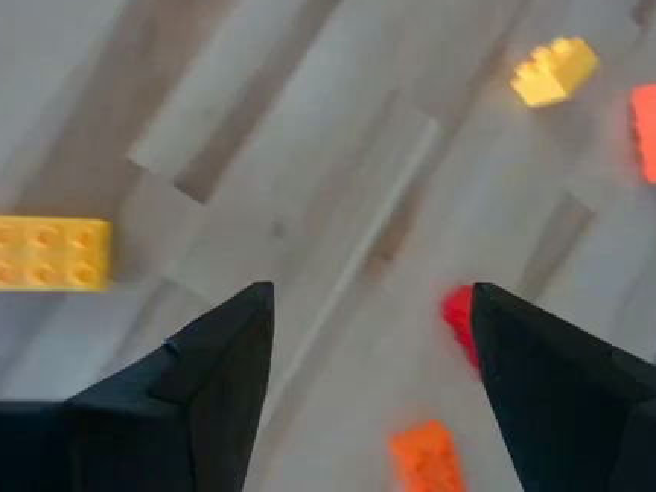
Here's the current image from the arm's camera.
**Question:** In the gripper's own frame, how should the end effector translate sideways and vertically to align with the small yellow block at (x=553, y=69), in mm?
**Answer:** 111mm right, then 42mm up.

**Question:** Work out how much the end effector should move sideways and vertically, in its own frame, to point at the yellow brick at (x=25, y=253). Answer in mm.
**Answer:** 143mm left, then 28mm down.

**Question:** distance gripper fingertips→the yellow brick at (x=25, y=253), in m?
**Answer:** About 0.173m.

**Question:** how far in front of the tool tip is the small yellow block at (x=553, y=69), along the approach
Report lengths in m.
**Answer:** About 0.192m.

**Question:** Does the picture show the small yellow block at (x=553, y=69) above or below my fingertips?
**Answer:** Above.

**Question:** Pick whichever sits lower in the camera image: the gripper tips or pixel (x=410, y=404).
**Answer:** Pixel (x=410, y=404).

